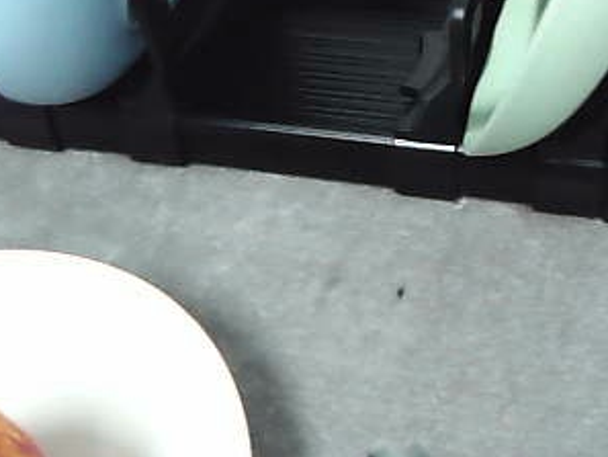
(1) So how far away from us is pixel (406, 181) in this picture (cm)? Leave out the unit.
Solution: 33.6
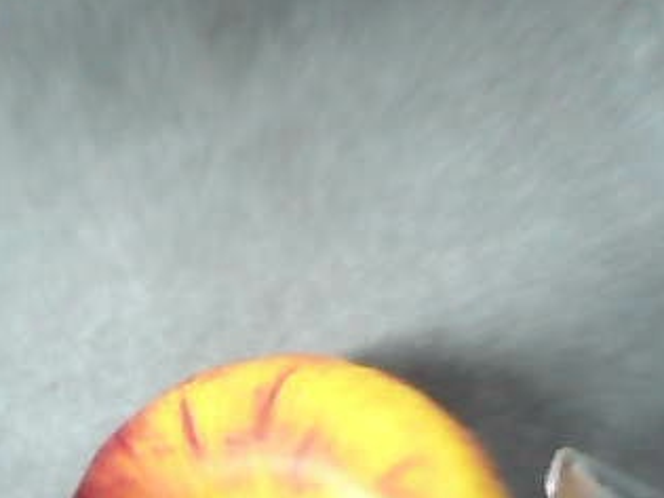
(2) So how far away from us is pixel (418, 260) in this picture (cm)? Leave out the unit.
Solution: 19.3
